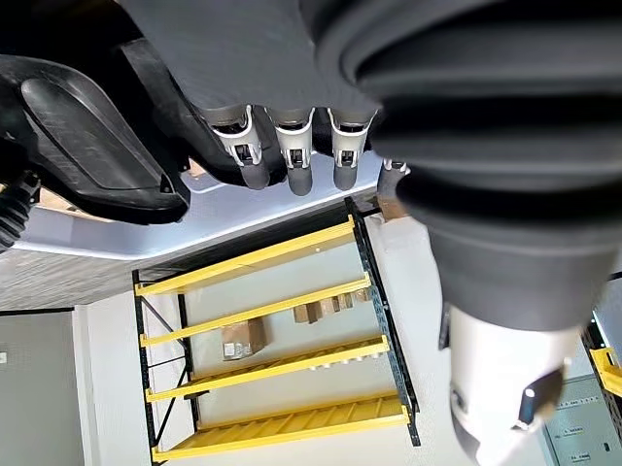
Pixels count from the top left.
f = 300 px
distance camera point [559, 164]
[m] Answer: 0.047 m
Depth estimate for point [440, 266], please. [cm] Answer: 7.3 cm
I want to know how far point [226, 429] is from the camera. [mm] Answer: 1507 mm
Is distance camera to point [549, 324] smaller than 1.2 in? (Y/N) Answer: N
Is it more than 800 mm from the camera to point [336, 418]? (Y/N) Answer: Y
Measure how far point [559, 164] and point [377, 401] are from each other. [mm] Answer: 1542 mm
